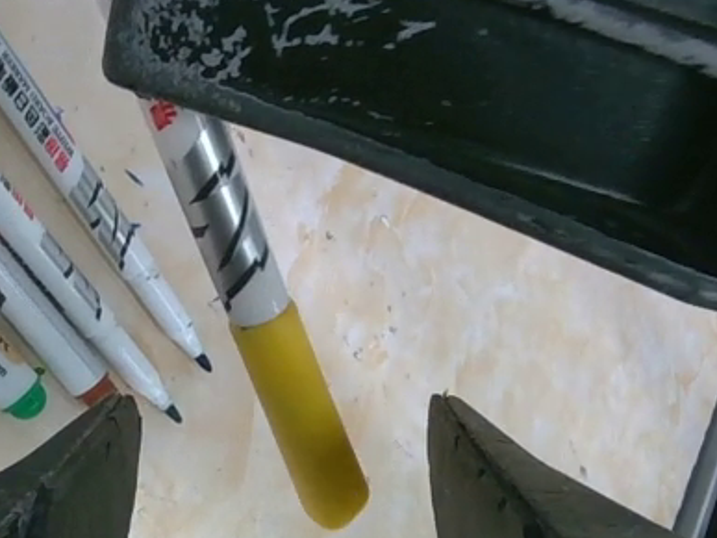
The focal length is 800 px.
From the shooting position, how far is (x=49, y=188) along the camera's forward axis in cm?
20.3

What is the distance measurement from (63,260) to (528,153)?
5.30 inches

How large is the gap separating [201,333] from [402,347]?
0.293 ft

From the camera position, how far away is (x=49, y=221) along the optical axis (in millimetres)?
201

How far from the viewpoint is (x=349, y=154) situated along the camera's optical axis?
9.6cm

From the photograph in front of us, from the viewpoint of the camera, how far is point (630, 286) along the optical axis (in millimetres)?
434

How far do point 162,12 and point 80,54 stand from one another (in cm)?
13.9

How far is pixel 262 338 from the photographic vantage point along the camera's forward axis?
119mm

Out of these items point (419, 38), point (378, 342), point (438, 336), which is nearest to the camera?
point (419, 38)

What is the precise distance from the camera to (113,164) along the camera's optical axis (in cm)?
21.9

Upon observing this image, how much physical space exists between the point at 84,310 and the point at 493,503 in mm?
129

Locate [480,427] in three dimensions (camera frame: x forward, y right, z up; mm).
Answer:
(123, 18, -24)

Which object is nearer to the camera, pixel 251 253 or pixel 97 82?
pixel 251 253

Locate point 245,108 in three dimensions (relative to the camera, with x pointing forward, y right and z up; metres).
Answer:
(0.095, -0.014, 0.019)

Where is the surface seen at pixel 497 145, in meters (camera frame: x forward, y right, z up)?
(0.097, 0.016, 0.014)

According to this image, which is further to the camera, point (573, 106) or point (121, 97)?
point (121, 97)

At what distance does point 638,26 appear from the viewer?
0.285ft

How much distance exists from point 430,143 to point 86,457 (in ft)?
0.202

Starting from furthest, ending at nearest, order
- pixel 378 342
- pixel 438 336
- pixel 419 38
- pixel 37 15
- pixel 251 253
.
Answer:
pixel 438 336, pixel 378 342, pixel 37 15, pixel 251 253, pixel 419 38

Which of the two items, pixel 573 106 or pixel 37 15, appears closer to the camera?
pixel 573 106

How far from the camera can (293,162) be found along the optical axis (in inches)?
10.57

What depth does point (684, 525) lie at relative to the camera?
441 millimetres

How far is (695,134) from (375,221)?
0.663ft
